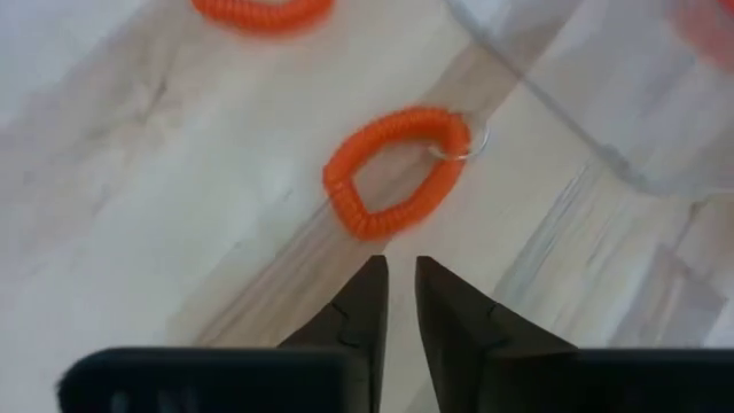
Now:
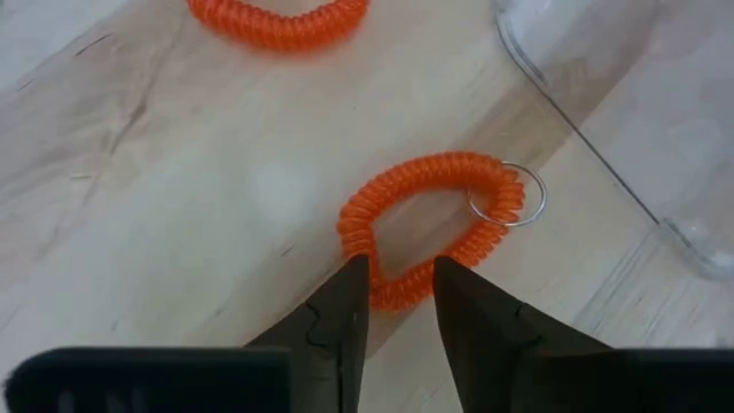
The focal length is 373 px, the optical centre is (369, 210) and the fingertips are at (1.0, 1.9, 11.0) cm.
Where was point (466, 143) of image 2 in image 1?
[428, 98]
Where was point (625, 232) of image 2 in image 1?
[570, 158]
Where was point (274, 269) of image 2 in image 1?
[276, 213]
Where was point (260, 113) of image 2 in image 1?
[257, 85]
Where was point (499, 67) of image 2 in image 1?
[451, 32]
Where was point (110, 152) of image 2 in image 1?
[142, 122]
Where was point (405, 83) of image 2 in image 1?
[374, 54]
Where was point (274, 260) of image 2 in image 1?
[276, 206]
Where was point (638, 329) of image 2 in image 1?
[587, 240]
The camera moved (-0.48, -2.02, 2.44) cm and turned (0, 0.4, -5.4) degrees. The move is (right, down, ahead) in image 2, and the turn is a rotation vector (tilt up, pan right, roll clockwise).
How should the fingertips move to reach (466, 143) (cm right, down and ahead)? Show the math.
Match in image 1: (428, 98)
Lens distortion: small
Corrected for the turn = (428, 98) rotated by (0, -0.4, 5.4) degrees = (436, 104)
Shift in y = 104 - 143 = -39 px
Pixels from centre = 104 - 210 = -106 px
Depth = (focal length * move down - pixels from centre * move ahead) / shift = (373 * (-2.02) - (-106) * 2.44) / (-39) = (-753.46 - (-258.64)) / (-39) = -494.82 / (-39) = 12.7 cm
Right of the camera = (x - centre x) * depth / focal length = (466 - 369) * 12.7 / 373 = 3.3 cm
Down from the camera = (y - centre y) * depth / focal length = (143 - 210) * 12.7 / 373 = -2.3 cm
Offset = (right, down, depth) - fingertips = (3.3, -2.3, 12.7) - (1.0, 1.9, 11.0) = (2.3, -4.2, 1.7) cm
If I closed now, would that point be between the fingertips? no
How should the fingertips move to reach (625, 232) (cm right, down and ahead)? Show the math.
Match in image 1: (570, 158)
Lens distortion: small
Corrected for the turn = (570, 158) rotated by (0, -0.4, 5.4) degrees = (571, 177)
Shift in y = 177 - 232 = -55 px
Pixels from centre = 177 - 210 = -33 px
Depth = (focal length * move down - pixels from centre * move ahead) / shift = (373 * (-2.02) - (-33) * 2.44) / (-55) = (-753.46 - (-80.52)) / (-55) = -672.94 / (-55) = 12.2 cm
Right of the camera = (x - centre x) * depth / focal length = (625 - 369) * 12.2 / 373 = 8.4 cm
Down from the camera = (y - centre y) * depth / focal length = (232 - 210) * 12.2 / 373 = 0.7 cm
Offset = (right, down, depth) - fingertips = (8.4, 0.7, 12.2) - (1.0, 1.9, 11.0) = (7.4, -1.2, 1.2) cm
If I closed now, would that point be between the fingertips? no
